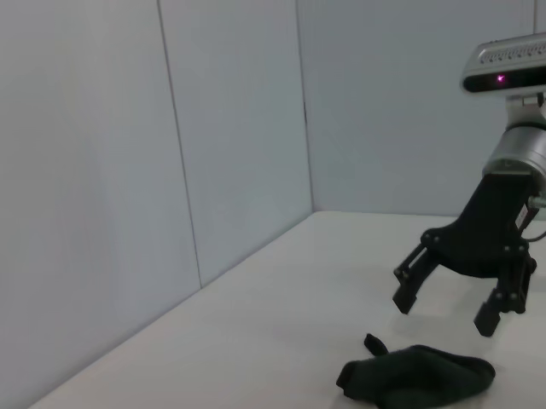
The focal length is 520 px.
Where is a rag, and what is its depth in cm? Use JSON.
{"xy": [418, 378], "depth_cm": 44.5}
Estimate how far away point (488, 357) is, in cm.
51.9
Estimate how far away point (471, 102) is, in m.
0.852
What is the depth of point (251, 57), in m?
0.804
